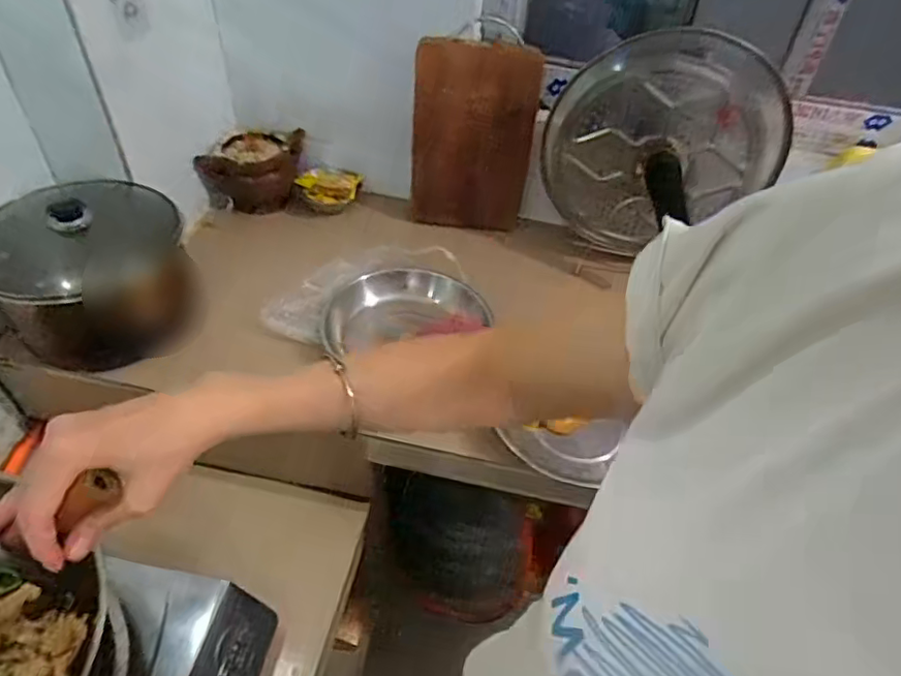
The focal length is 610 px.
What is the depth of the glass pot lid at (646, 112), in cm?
85.6
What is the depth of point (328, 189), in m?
0.984
